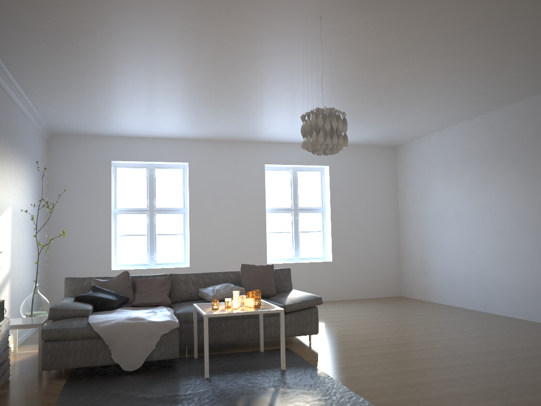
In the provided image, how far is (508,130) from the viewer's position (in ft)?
20.3

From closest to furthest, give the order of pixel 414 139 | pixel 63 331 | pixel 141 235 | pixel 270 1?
pixel 270 1, pixel 63 331, pixel 141 235, pixel 414 139

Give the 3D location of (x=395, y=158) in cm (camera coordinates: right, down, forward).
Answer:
(236, -98, 883)

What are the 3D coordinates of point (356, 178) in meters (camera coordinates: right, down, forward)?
(1.57, -0.58, 8.57)

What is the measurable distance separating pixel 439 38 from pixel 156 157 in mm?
4883

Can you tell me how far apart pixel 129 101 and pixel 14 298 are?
2.57 meters

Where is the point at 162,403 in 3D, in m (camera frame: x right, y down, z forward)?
(-0.72, 1.30, 3.16)

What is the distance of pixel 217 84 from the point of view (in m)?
5.10

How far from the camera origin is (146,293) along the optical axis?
198 inches

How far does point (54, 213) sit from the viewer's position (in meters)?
7.10

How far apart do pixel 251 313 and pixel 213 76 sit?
8.12 ft

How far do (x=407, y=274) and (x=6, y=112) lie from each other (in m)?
6.72

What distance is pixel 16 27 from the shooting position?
3644mm

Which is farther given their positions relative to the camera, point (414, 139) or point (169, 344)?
point (414, 139)

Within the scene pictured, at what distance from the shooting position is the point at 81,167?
726cm

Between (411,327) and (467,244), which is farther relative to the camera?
(467,244)

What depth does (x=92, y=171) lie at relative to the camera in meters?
7.30

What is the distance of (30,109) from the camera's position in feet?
18.8

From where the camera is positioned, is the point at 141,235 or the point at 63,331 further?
the point at 141,235

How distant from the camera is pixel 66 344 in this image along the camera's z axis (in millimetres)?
3780

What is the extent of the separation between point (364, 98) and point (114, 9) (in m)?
3.25

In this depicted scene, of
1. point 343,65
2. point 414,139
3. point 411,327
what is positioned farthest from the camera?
point 414,139

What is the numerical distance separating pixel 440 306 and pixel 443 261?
74cm
